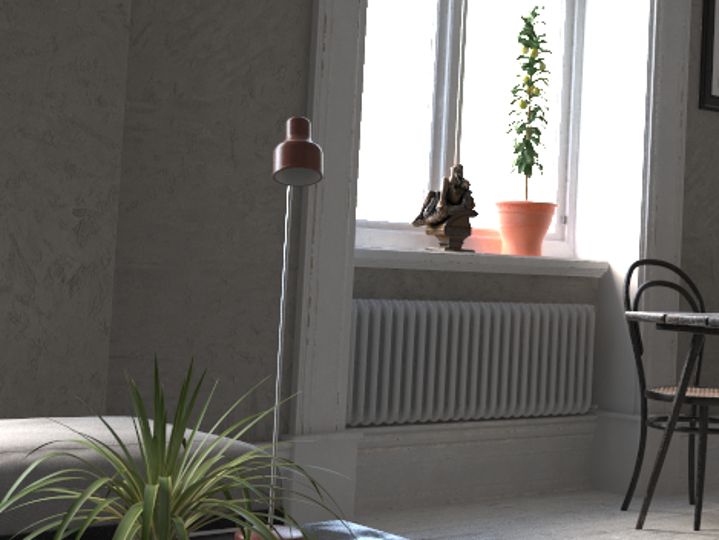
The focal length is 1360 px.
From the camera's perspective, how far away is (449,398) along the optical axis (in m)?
4.84

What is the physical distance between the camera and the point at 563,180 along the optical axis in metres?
5.51

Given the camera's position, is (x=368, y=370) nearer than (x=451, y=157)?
Yes

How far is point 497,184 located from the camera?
999cm

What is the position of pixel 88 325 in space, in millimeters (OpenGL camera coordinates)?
(-706, -144, -3712)

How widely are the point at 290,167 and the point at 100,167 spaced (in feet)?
4.08

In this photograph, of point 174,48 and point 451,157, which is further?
point 451,157

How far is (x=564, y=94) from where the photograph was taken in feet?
18.0

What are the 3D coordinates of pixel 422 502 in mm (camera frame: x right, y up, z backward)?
(226, -822, -4879)

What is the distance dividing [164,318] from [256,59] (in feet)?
2.73

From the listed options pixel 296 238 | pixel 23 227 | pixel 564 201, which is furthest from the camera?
pixel 564 201

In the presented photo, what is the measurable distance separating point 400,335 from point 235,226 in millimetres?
807

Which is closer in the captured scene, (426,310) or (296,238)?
(296,238)

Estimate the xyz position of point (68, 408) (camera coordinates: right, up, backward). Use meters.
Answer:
(-0.75, -0.36, -3.69)

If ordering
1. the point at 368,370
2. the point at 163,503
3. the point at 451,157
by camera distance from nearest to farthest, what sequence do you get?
the point at 163,503
the point at 368,370
the point at 451,157

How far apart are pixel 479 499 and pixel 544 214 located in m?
1.09

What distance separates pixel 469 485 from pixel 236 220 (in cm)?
147

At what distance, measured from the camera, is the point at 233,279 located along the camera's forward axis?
4.19 metres

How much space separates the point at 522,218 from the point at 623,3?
1.00 meters

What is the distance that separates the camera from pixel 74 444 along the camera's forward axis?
9.28 feet

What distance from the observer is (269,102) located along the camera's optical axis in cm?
423

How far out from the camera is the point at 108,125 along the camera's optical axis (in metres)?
3.72

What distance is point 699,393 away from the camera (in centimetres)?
480
